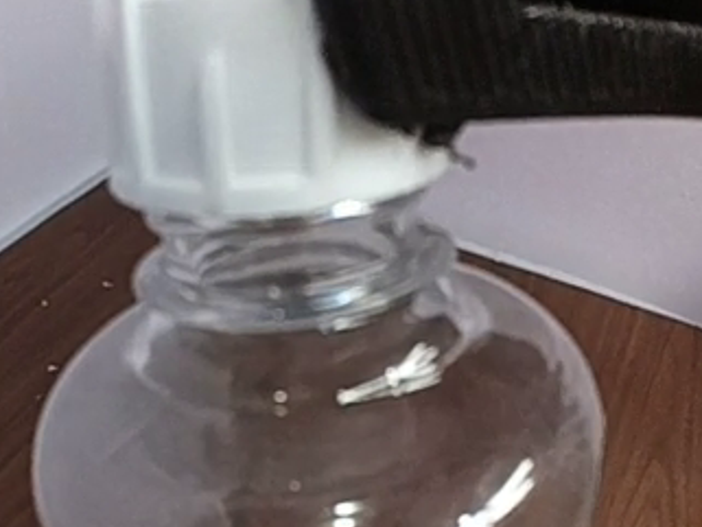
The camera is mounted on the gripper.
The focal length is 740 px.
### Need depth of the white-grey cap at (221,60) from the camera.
The white-grey cap at (221,60) appears at a camera distance of 54 millimeters.

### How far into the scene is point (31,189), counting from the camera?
The distance from the camera to point (31,189) is 721 millimeters.

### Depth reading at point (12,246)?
The scene depth at point (12,246) is 671 millimeters.

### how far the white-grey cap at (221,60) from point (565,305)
The real-world distance between the white-grey cap at (221,60) and point (565,305) is approximately 638 millimeters.

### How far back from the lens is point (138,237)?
Point (138,237) is at a depth of 698 millimeters.

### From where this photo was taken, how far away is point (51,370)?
Point (51,370) lies at roughly 534 millimeters from the camera.

